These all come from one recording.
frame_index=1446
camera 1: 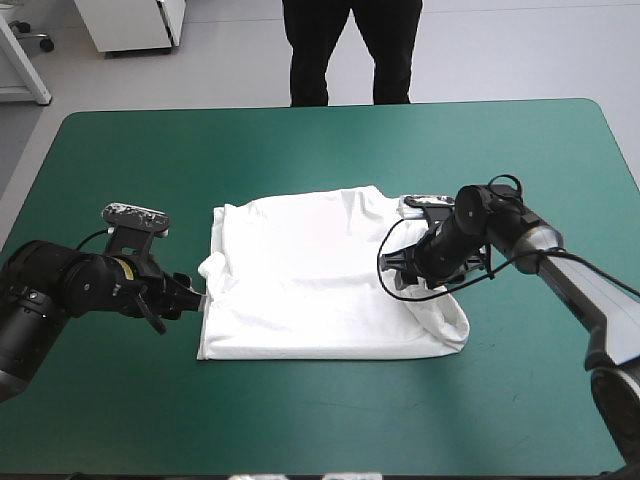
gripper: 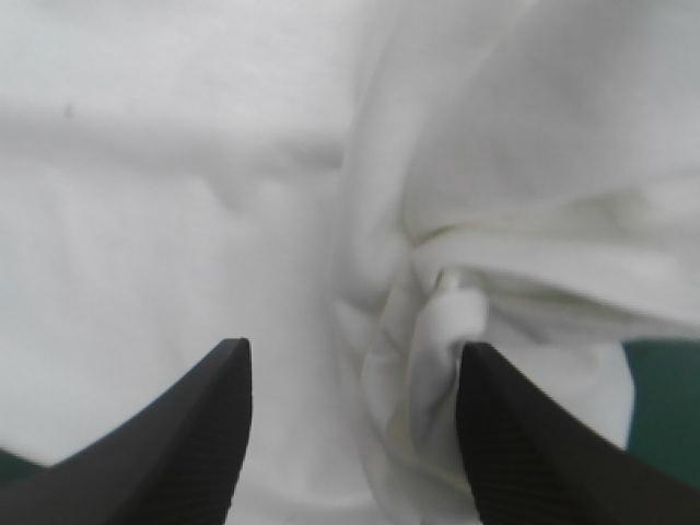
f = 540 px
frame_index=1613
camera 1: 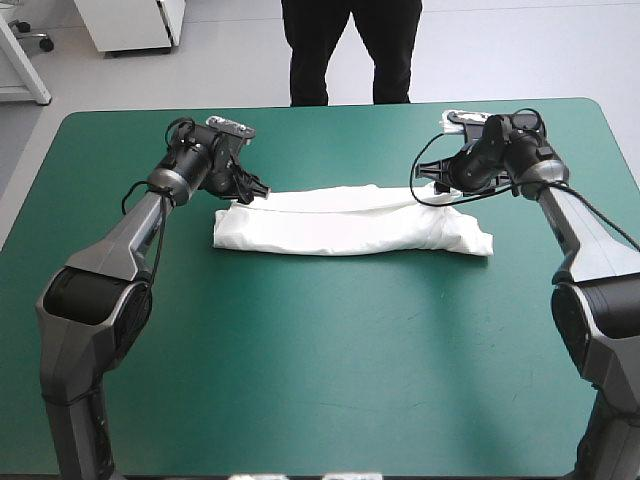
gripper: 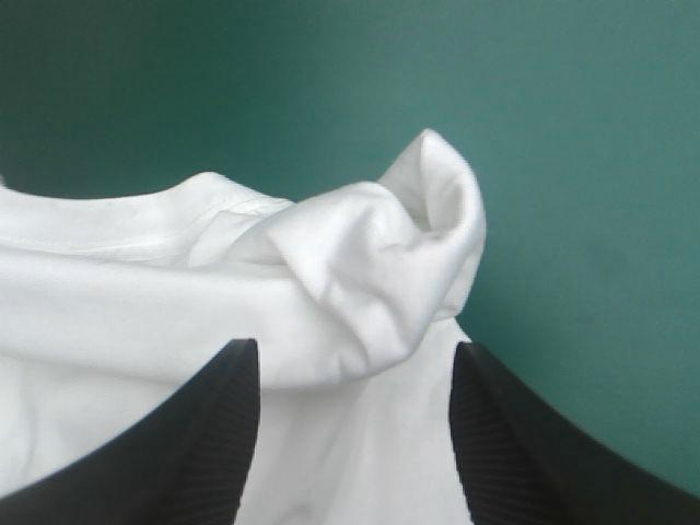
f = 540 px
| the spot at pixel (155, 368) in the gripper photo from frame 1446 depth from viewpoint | 19.6 cm |
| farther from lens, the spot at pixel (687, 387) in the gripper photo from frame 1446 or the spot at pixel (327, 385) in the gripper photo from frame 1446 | the spot at pixel (327, 385) in the gripper photo from frame 1446 |
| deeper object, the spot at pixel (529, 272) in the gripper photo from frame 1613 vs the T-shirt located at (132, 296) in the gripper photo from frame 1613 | the spot at pixel (529, 272) in the gripper photo from frame 1613 |
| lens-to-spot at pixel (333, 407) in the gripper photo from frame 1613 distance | 20.4 cm |
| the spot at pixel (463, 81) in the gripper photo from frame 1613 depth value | 20.1 cm |
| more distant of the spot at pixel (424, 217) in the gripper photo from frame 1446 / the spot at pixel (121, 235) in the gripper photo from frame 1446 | the spot at pixel (121, 235) in the gripper photo from frame 1446 |
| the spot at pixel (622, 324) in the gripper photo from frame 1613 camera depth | 19.2 cm |
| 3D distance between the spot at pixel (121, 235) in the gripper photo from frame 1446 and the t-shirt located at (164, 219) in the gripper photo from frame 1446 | 1.8 cm |
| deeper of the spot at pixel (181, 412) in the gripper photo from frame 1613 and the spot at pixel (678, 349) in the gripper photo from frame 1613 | the spot at pixel (678, 349) in the gripper photo from frame 1613 |
